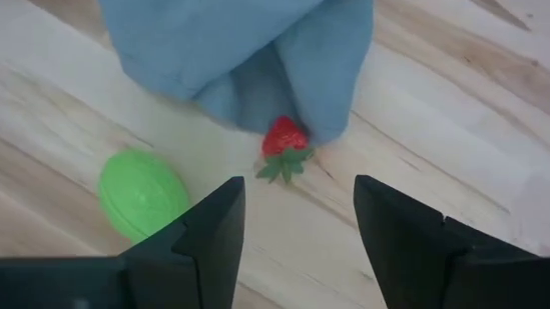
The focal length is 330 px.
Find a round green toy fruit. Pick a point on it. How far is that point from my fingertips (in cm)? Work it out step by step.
Where the fingertips would meet: pixel (301, 187), depth: about 10.9 cm
Round green toy fruit: pixel (144, 201), depth: about 19.6 cm
Ahead = object depth - fingertip depth = 19.6 - 10.9 = 8.7 cm
Right of the fingertips: about -8.6 cm
Down from the fingertips: about 2.3 cm
Total distance = sqrt(ahead^2 + right^2 + down^2) = sqrt(8.7^2 + (-8.6)^2 + 2.3^2) = 12.4 cm
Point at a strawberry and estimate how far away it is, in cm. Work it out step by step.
Pixel: (287, 150)
Edge pixels: (262, 142), (302, 161)
Apparent span = sqrt((302 - 262)^2 + (161 - 142)^2) = 44 px
True span: about 3.1 cm
Depth = focal length * true span / apparent span = 330 * 3.1 / 44 = 23.2 cm
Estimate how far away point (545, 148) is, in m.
0.245
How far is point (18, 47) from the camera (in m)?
0.243
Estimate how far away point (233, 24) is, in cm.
18.8
